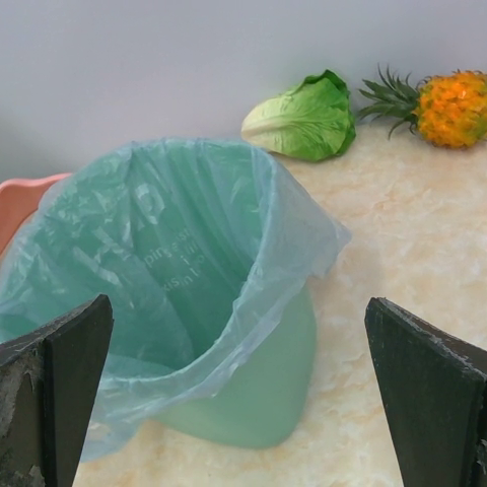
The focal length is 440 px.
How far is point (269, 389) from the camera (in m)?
0.390
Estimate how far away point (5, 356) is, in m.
0.091
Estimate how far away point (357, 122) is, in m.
0.711
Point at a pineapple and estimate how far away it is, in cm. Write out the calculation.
Location: (447, 107)
Endpoints: (429, 142), (431, 76)
Size in pixels = √((431 − 429)² + (142 − 76)²) = 66 px
Actual size ≈ 8.7 cm
Distance = focal length × actual size / size in pixels = 440 × 8.7 / 66 = 58.0 cm
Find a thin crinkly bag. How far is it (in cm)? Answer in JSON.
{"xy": [182, 228], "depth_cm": 44.1}
